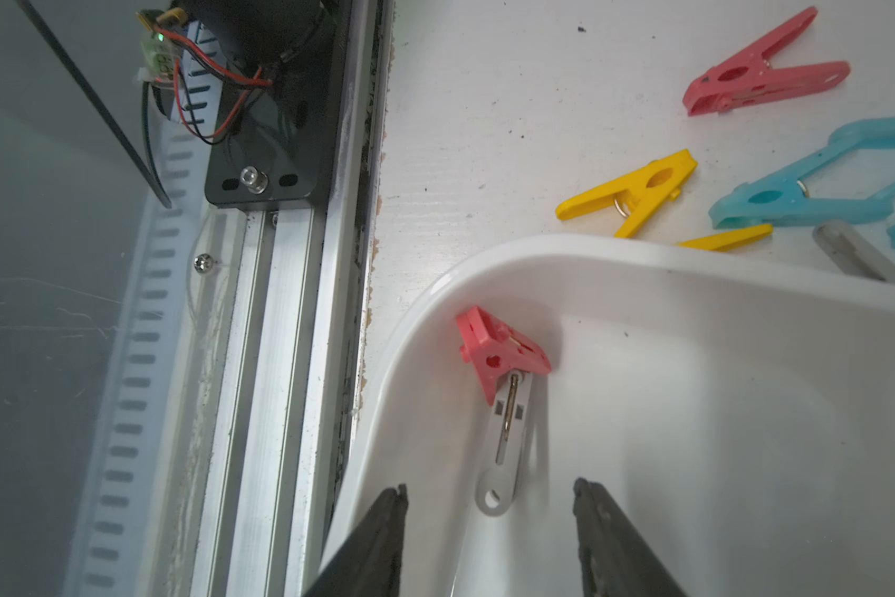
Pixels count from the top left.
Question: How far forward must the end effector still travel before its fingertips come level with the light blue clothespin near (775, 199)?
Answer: approx. 75 millimeters

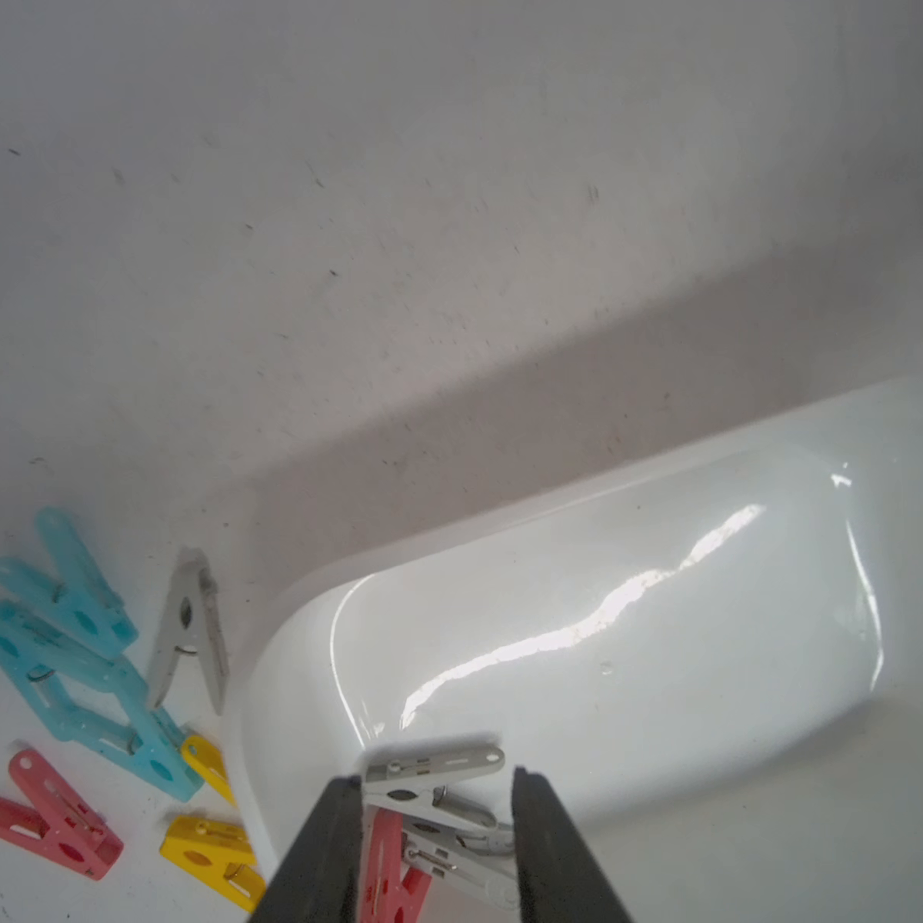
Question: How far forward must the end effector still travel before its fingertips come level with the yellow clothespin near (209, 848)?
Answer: approx. 65 millimeters

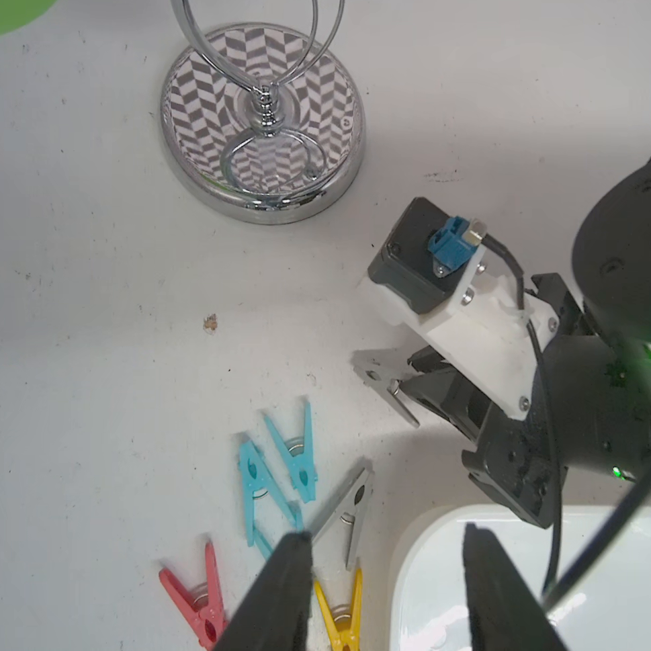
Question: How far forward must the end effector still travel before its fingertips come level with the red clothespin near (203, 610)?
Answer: approx. 88 millimeters

